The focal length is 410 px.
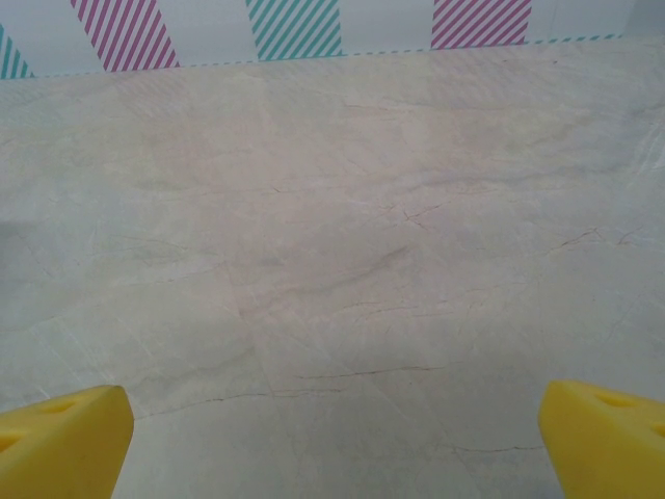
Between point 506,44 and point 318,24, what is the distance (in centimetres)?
18.4

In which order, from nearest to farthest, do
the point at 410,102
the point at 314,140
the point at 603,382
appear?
the point at 603,382
the point at 314,140
the point at 410,102

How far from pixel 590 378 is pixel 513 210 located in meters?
0.101

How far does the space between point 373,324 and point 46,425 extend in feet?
0.467

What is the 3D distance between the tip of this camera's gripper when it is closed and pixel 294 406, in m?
0.087

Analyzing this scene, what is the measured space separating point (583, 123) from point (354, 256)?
19.6cm

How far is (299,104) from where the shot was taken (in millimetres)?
337

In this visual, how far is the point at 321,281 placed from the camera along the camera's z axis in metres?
0.215

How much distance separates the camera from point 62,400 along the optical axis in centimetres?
8.3

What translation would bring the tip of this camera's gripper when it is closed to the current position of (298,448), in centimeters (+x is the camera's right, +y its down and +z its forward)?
(-1.3, 4.3, 6.9)

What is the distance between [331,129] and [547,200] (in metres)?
0.157

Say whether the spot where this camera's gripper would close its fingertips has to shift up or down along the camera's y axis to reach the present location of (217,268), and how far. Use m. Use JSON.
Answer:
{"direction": "up", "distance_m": 0.025}

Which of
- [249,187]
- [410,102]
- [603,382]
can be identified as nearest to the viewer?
[603,382]

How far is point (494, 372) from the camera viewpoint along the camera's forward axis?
174 mm

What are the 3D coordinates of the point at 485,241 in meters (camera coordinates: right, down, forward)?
(0.086, -0.005, 0.221)

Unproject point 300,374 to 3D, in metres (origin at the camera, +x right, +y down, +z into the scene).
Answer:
(-0.012, 0.055, 0.182)

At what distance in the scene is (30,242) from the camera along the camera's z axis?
258 mm

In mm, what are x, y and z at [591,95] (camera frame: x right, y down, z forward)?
(198, -117, 303)

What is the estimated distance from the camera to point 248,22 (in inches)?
15.63

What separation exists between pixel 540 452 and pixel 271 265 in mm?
149

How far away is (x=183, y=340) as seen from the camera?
0.200m

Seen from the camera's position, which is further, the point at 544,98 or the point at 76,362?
the point at 544,98

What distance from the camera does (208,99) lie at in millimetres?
360

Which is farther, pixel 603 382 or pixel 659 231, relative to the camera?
pixel 659 231

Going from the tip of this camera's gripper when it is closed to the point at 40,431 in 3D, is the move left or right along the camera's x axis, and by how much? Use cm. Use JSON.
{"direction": "left", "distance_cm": 5.1}

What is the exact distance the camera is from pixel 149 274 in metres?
0.230

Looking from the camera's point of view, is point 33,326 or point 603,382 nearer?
point 603,382
